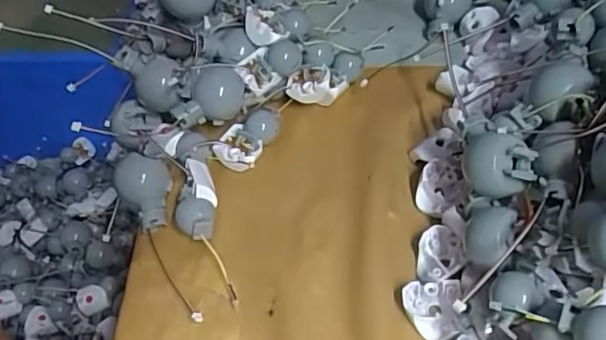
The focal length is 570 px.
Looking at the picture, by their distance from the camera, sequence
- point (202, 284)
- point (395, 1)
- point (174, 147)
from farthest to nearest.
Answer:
1. point (395, 1)
2. point (174, 147)
3. point (202, 284)

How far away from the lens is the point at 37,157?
88.8 cm

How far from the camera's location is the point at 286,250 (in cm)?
35.4

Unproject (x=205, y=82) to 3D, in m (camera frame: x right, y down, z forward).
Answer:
(-0.067, -0.060, 0.390)

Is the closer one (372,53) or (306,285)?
(306,285)

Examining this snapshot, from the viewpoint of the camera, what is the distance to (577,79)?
31.3cm

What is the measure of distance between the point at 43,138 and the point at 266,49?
56.3 centimetres

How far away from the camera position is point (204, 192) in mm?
357

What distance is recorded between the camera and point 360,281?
13.23 inches

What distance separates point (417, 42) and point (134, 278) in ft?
0.961

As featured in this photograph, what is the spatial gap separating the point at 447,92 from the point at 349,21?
0.114 m

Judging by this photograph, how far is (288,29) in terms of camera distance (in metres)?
0.418

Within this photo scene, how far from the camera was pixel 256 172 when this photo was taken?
15.76 inches

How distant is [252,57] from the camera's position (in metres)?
0.415

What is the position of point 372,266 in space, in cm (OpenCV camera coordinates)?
(4.2, 5.8, 33.9)

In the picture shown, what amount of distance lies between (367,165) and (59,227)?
49.0 centimetres

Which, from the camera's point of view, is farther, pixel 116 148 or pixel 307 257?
pixel 116 148

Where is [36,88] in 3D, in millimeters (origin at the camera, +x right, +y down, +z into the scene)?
(-371, -113, 797)

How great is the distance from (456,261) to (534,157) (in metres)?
0.074

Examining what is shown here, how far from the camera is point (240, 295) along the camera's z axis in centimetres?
33.8

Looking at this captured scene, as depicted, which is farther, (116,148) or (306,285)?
(116,148)

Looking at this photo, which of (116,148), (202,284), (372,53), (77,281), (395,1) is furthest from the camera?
(116,148)

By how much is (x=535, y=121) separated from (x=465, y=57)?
13.9 cm
